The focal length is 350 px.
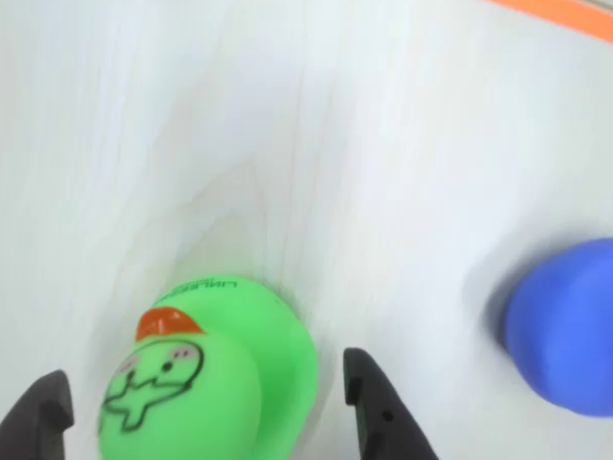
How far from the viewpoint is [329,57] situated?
0.484ft

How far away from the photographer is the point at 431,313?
14.5 cm

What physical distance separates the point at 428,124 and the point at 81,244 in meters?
0.14

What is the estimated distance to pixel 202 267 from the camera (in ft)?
0.44

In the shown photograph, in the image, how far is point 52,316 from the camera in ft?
0.41

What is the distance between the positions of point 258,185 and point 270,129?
0.02m

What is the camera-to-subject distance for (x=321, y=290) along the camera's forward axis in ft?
0.46

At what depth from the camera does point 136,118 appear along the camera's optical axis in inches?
5.34

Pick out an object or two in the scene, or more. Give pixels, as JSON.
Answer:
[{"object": "blue duck", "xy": [580, 329]}, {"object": "green duck", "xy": [209, 379]}]

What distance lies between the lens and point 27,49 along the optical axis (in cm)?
13.4

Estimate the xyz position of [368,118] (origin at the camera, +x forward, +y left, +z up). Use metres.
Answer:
(0.148, -0.025, 0.045)

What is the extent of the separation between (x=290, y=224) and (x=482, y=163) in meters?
0.08

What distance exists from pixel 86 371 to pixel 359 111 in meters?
0.15

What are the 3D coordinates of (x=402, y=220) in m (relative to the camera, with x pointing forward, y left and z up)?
(0.146, -0.038, 0.003)

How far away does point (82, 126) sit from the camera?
13.3cm
